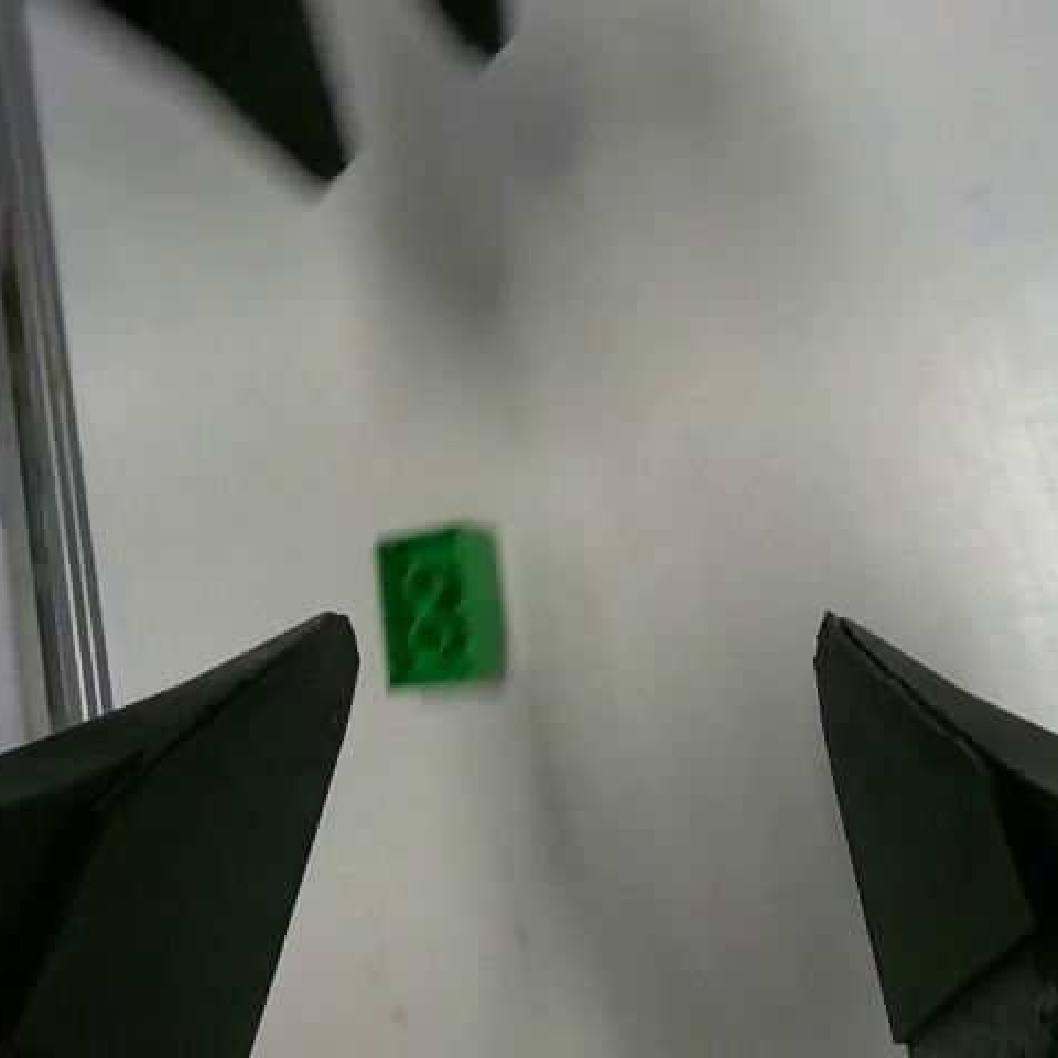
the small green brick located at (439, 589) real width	3.6 centimetres.
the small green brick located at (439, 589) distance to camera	26.1 centimetres.
